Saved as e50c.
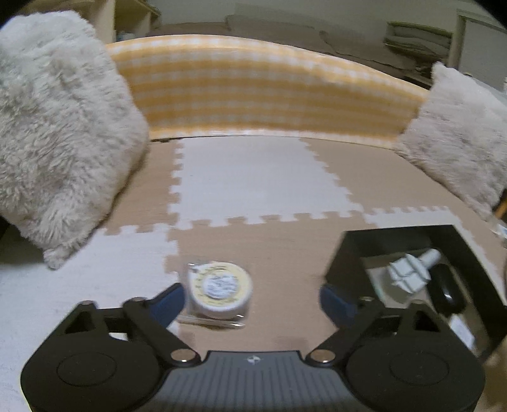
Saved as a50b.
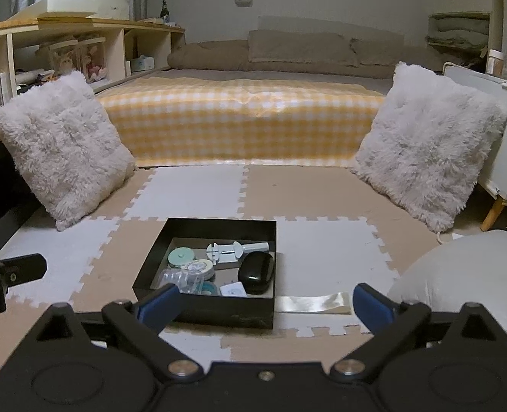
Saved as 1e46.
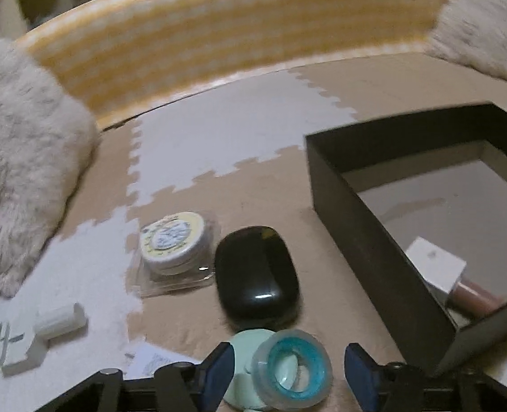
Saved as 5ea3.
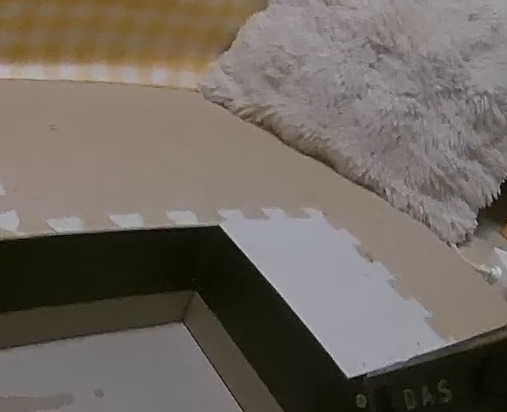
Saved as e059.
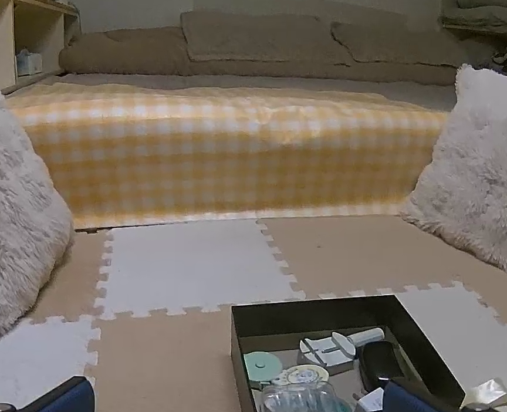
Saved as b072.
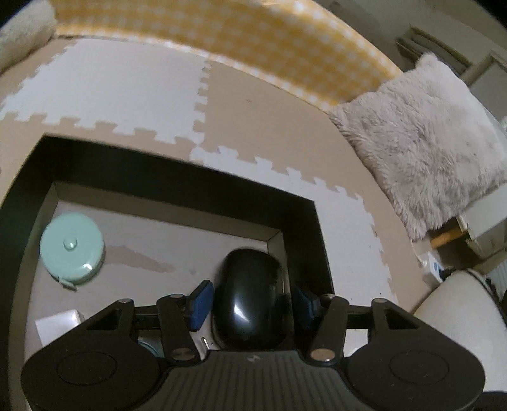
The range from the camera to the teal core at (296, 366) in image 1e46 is 16.3 centimetres.
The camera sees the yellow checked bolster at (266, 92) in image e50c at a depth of 44.3 centimetres.
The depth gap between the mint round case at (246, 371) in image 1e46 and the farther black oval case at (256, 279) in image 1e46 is 3.2 centimetres.
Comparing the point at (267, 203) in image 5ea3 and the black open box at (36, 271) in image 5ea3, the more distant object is the point at (267, 203) in image 5ea3.
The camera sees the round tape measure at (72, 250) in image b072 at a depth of 12.1 centimetres.
